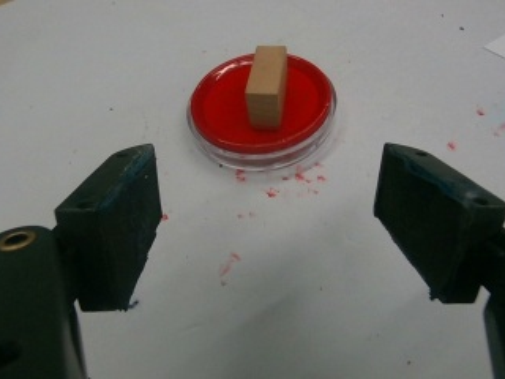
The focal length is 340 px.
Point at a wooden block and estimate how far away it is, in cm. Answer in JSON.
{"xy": [267, 86], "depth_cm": 15.6}
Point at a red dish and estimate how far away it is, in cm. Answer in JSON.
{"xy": [220, 109], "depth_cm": 18.5}
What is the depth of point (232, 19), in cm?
25.7
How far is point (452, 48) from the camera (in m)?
0.21
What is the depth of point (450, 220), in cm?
7.8
